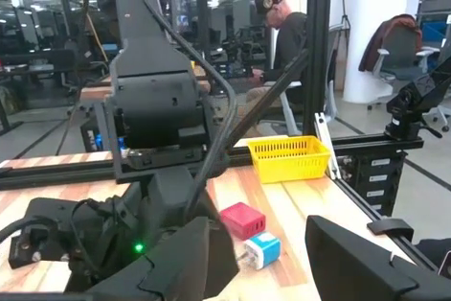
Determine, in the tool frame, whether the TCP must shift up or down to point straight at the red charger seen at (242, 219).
down

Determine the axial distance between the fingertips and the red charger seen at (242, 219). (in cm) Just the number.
31.7

